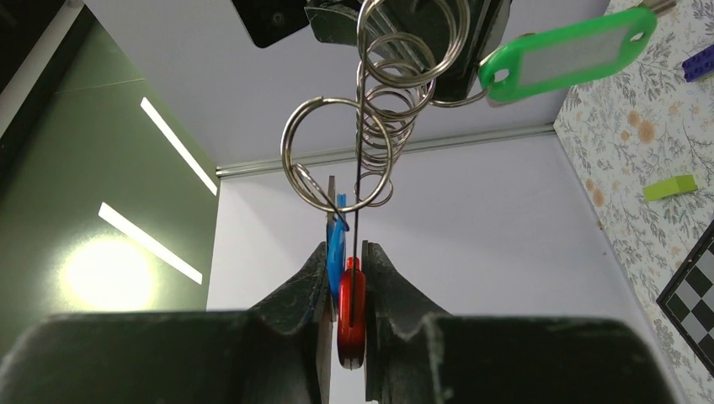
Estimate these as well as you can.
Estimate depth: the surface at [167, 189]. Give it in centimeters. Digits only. 120.1
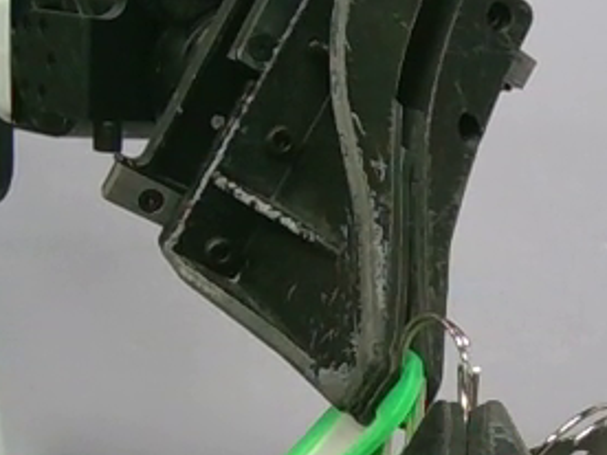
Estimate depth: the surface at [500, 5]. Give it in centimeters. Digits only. 24.2
